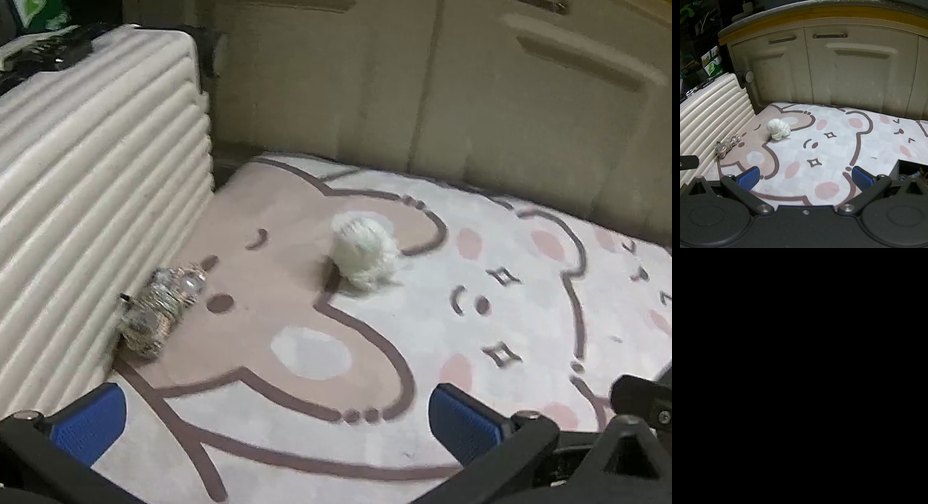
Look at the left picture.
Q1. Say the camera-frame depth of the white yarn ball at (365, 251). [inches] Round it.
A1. approx. 15 inches

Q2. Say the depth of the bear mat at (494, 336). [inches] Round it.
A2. approx. 14 inches

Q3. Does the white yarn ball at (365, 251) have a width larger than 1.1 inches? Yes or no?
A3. yes

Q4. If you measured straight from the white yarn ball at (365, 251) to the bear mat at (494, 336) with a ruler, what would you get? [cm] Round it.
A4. approx. 14 centimetres

